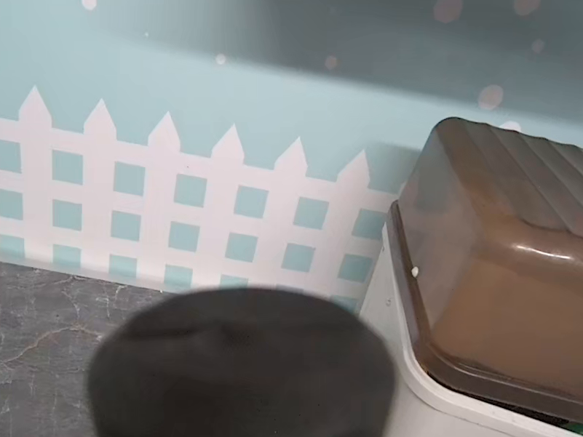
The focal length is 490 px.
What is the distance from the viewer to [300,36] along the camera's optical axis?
16.37 inches

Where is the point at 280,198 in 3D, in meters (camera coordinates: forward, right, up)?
(0.481, -0.014, 0.018)

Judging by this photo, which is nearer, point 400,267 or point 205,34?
point 400,267

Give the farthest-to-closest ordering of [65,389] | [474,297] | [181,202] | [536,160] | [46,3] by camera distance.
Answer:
[181,202], [46,3], [65,389], [536,160], [474,297]

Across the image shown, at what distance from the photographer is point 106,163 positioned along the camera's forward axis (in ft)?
1.473

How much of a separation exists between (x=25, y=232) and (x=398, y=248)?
37.0 cm

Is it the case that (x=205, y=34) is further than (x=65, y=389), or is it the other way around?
(x=205, y=34)

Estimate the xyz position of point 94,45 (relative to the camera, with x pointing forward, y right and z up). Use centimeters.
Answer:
(40.2, -16.9, 13.7)

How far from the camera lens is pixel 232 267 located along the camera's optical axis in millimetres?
513

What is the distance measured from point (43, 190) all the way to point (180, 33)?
198 millimetres

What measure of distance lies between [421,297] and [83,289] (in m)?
0.311

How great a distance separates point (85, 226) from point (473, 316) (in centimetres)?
37.6

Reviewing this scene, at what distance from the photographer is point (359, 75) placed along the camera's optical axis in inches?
17.09

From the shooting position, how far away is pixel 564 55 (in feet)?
1.444

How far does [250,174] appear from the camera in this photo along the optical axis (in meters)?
0.467

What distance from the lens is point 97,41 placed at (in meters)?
0.401

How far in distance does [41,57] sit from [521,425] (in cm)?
42.6

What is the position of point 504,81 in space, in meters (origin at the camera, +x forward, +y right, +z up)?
(0.446, 0.173, 0.106)

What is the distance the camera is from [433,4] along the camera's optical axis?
0.413 meters

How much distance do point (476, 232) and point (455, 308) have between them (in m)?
0.038

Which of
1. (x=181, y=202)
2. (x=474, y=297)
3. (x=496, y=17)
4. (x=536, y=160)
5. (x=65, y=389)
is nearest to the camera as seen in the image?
(x=474, y=297)

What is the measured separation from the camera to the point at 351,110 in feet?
1.469
